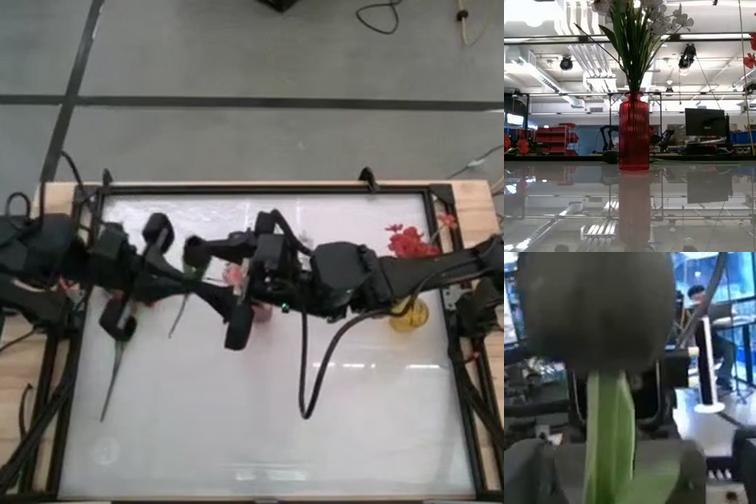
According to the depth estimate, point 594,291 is 4 inches from the camera.
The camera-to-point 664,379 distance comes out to 8 inches.
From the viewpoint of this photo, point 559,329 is 4 inches away.
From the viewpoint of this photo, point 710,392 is 152 inches away.
